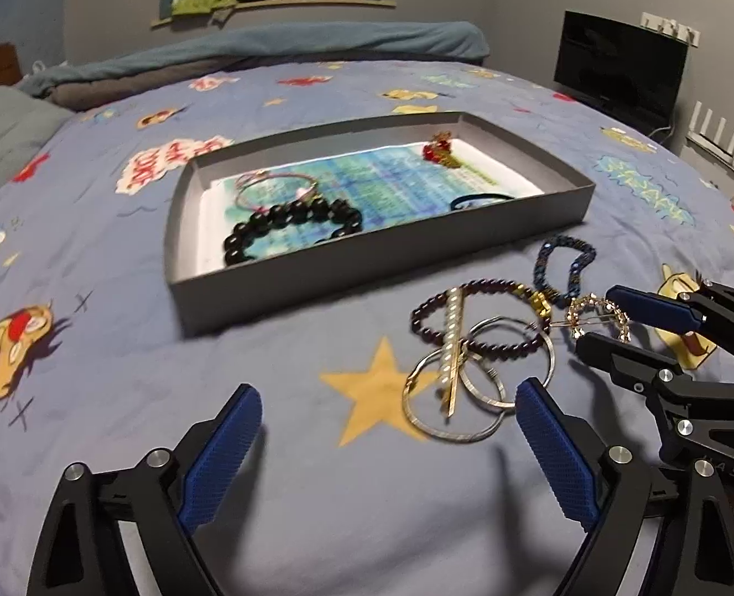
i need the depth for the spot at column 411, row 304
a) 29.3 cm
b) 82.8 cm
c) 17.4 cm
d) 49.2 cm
c)
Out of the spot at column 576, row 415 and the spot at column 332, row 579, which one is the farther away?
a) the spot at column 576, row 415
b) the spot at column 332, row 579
a)
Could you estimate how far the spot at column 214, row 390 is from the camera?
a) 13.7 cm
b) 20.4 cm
a)
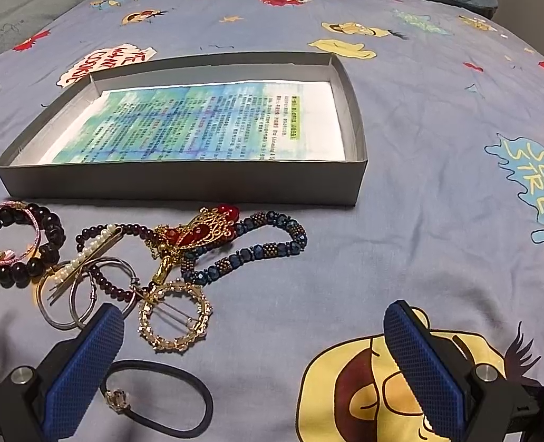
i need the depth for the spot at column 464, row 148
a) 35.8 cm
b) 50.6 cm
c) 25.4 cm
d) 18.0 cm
c)
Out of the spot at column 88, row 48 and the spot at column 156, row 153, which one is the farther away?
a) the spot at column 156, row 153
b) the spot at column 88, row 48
b)
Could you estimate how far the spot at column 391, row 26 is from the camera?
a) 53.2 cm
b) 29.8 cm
a)
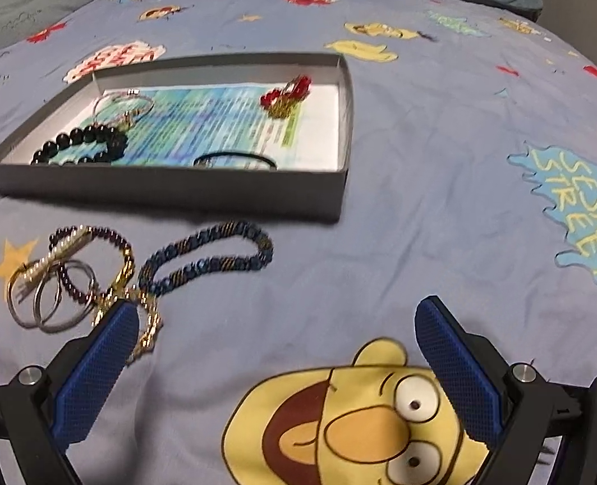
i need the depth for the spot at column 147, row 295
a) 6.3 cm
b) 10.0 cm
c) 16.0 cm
c)
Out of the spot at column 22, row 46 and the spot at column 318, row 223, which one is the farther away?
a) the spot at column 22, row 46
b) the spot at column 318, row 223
a)
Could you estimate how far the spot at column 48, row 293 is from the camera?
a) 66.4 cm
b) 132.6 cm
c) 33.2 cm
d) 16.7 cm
d)
